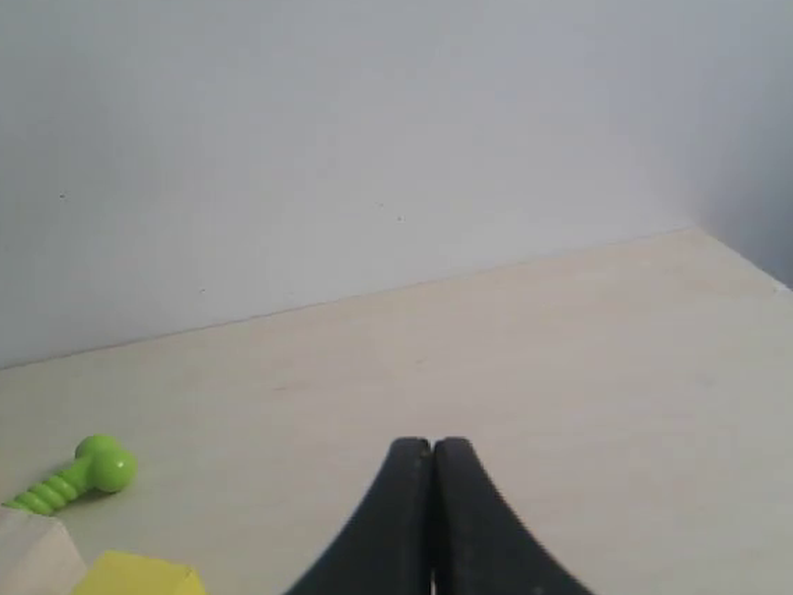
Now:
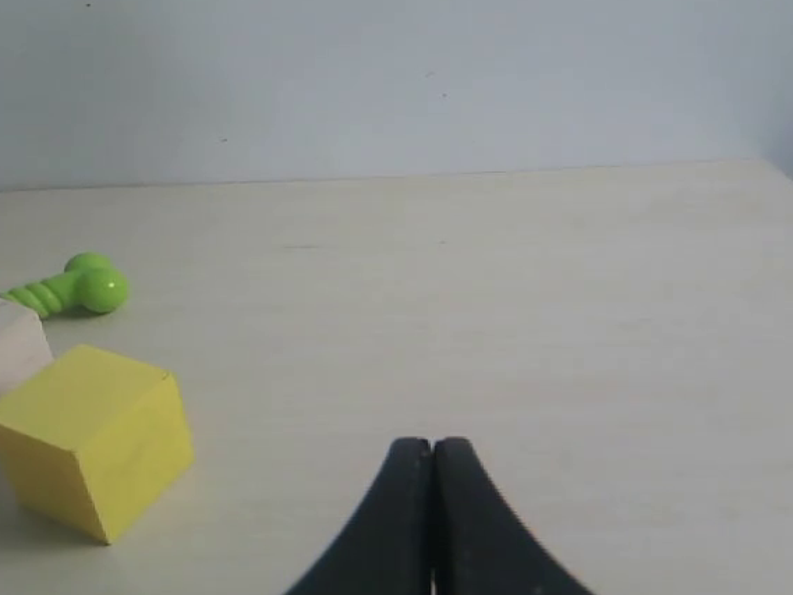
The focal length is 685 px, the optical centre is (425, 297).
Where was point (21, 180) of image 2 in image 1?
[17, 355]
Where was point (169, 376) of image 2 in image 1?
[191, 573]
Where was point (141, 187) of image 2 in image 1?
[131, 343]
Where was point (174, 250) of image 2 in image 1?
[172, 409]
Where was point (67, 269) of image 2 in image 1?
[78, 455]
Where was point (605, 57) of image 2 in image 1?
[539, 165]
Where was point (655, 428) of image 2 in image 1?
[631, 535]
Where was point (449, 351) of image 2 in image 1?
hidden
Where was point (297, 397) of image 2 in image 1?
[307, 554]
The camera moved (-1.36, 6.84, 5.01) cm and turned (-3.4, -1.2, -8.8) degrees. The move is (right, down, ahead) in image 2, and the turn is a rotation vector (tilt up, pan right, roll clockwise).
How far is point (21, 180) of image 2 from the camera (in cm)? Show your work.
Same point in image 1: (17, 355)
Lens distortion: small
With the camera's turn undone = (17, 355) rotated by (3.4, 1.2, 8.8) degrees = (35, 253)
Shift in y = 253 - 180 = 73 px
Pixels from centre = 253 - 297 = -44 px
Depth = (focal length * move down - pixels from centre * move ahead) / shift = (685 * 6.84 - (-44) * 5.01) / 73 = (4685.4 - (-220.44)) / 73 = 4905.84 / 73 = 67.2 cm
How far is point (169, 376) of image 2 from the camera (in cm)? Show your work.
Same point in image 1: (191, 573)
Lens distortion: small
With the camera's turn undone = (191, 573) rotated by (3.4, 1.2, 8.8) degrees = (176, 489)
Shift in y = 489 - 376 = 113 px
Pixels from centre = 489 - 297 = 192 px
Depth = (focal length * move down - pixels from centre * move ahead) / shift = (685 * 6.84 - 192 * 5.01) / 113 = (4685.4 - 961.92) / 113 = 3723.48 / 113 = 33.0 cm
